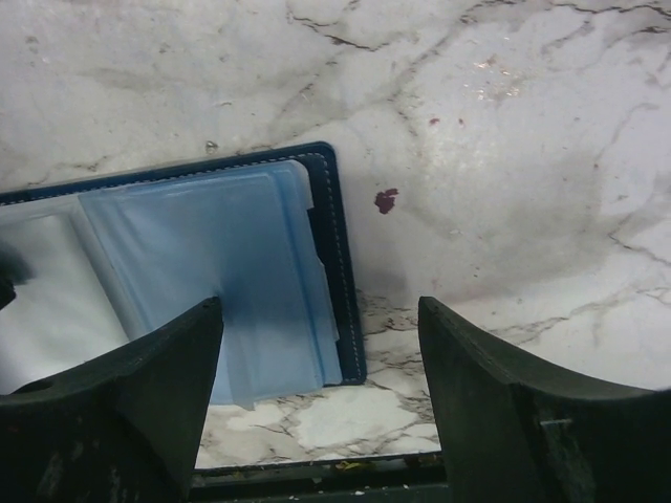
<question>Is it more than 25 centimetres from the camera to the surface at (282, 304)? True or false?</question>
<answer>False</answer>
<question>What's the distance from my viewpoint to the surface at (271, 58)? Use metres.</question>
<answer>~0.120 metres</answer>
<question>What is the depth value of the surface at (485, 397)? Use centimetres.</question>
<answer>~8.5 centimetres</answer>
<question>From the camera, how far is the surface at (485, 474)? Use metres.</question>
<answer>~0.086 metres</answer>
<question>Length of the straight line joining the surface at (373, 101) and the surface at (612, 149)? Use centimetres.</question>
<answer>~8.5 centimetres</answer>
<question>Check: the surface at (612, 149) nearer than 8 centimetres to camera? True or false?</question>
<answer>False</answer>
